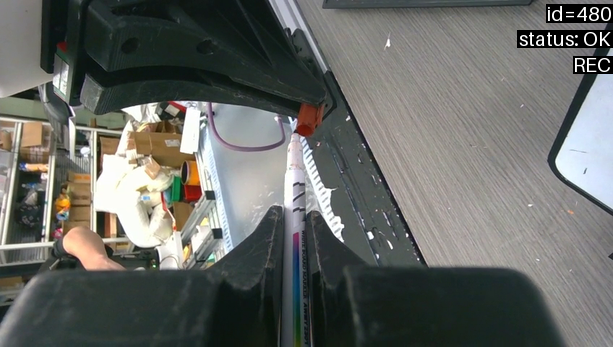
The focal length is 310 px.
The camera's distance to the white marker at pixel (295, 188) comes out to 145mm.
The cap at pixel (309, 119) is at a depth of 183mm.
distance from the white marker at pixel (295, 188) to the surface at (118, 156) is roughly 3605mm
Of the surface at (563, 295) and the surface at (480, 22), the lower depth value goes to the surface at (563, 295).
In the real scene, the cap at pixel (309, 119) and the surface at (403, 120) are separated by 257mm, point to point.
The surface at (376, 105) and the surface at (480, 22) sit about 154mm from each other.
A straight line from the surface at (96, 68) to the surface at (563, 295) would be 370mm long.
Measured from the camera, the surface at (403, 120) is 403mm away.
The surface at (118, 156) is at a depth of 3203mm.
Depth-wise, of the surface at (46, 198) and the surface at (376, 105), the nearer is the surface at (376, 105).
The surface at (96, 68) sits 126mm from the camera.
